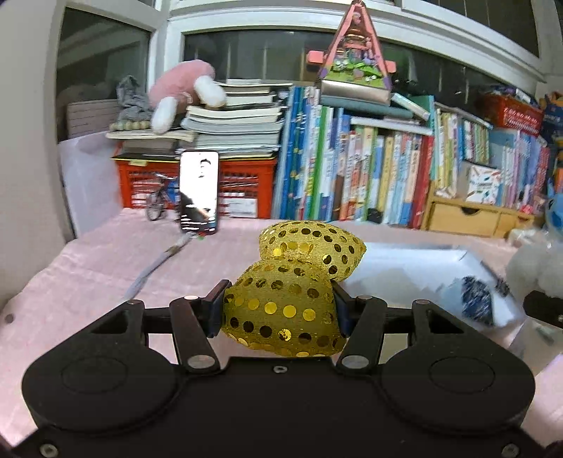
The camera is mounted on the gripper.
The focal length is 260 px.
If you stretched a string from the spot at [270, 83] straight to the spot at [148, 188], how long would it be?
Estimated: 0.355 meters.
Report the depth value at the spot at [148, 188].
It's 0.547 meters away.
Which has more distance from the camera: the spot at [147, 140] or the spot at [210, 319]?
The more distant is the spot at [147, 140].
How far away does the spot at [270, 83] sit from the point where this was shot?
Its depth is about 0.486 meters.
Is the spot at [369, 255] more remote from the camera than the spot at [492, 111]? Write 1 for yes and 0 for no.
0
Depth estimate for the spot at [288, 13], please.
Somewhere near 0.564 meters.
